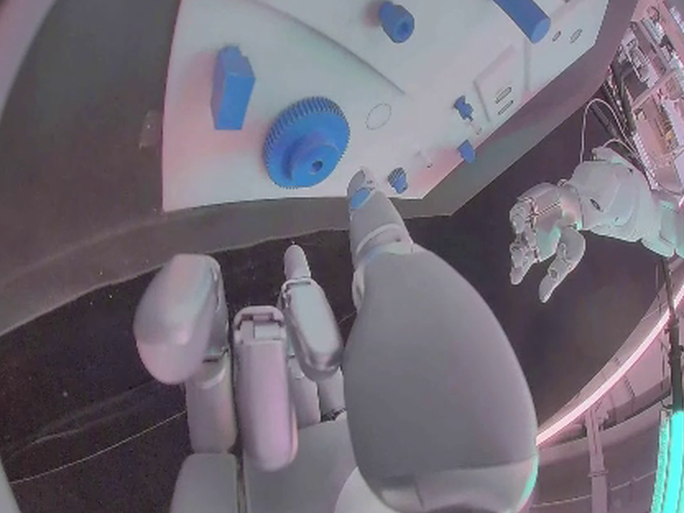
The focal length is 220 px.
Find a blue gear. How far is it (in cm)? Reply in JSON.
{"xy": [308, 138], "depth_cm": 11.8}
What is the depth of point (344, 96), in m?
0.123
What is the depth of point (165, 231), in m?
0.128
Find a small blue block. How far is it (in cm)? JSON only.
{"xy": [232, 86], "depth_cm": 6.0}
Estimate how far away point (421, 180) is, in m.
0.322
